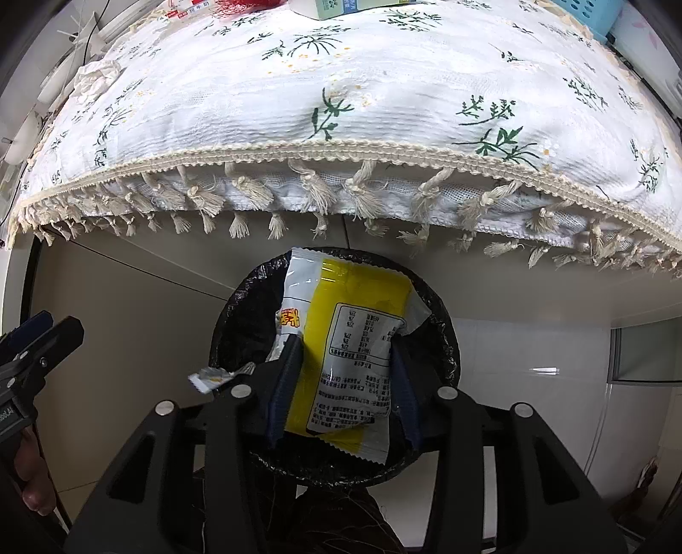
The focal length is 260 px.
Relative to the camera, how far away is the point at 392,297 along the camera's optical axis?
0.377ft

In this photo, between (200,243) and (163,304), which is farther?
(163,304)

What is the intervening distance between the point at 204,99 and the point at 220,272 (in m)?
0.533

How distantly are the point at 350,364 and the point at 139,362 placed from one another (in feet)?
1.885

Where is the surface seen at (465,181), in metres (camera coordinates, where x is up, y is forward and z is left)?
(0.039, 0.094, -0.048)

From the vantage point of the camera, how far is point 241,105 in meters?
0.078

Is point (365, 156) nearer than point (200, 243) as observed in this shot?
Yes

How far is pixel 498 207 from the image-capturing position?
4.25 inches

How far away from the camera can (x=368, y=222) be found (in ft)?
0.481

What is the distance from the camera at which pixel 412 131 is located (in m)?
0.079

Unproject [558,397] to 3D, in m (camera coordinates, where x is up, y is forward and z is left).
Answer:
(-0.498, 0.744, -0.877)

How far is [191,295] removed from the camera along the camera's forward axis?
0.614m

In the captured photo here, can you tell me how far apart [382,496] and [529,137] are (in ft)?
3.806

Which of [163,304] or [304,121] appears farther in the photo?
[163,304]

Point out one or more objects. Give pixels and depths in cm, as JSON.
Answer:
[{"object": "black-lined trash bin", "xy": [443, 340], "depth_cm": 25.5}, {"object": "yellow-and-white snack wrapper", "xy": [354, 340], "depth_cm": 11.0}]

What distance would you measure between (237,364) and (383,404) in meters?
0.259

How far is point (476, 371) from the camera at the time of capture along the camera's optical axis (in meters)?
0.815

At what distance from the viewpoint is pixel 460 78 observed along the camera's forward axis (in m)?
0.071
